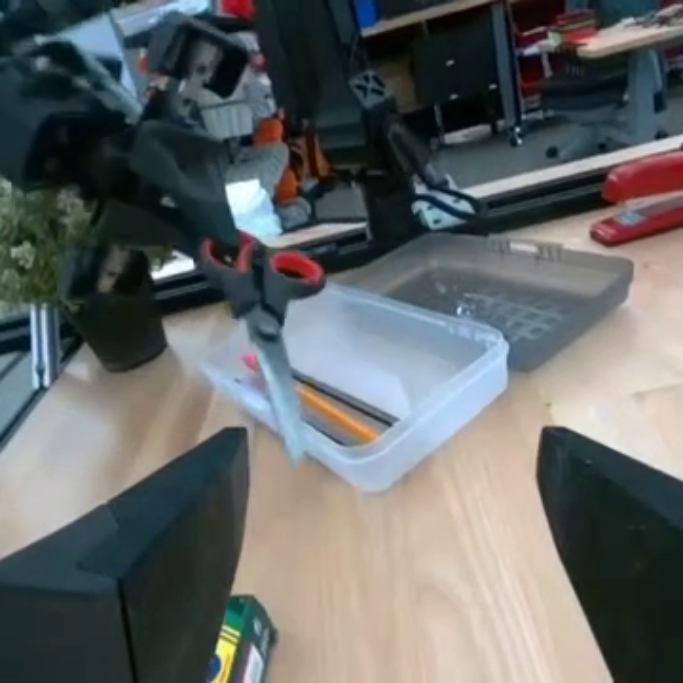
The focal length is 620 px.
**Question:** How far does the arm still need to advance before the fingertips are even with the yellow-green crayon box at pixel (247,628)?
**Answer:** 103 millimeters

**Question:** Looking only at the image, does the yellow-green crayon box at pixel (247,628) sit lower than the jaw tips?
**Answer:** yes

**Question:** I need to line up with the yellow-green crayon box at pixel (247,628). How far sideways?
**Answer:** 46 millimeters to the left

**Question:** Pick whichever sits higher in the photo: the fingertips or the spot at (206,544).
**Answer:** the fingertips

